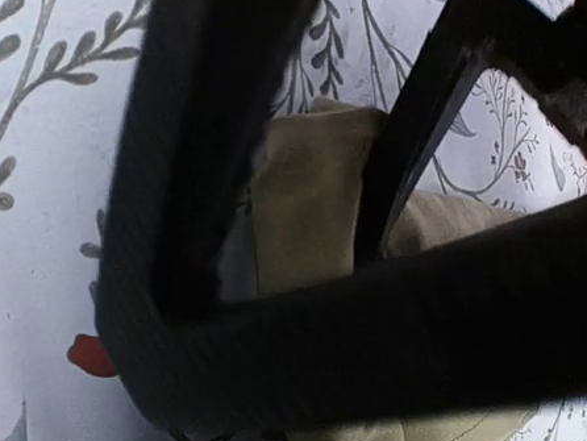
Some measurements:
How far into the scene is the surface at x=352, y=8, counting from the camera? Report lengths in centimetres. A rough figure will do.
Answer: approx. 11cm
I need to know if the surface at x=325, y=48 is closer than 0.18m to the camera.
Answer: yes
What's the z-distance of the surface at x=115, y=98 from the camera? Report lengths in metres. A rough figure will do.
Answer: approx. 0.07m
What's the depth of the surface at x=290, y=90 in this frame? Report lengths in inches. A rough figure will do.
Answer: approx. 4in
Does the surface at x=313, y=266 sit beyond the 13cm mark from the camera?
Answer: no
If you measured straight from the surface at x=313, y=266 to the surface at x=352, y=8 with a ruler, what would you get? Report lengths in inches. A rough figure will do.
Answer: approx. 3in
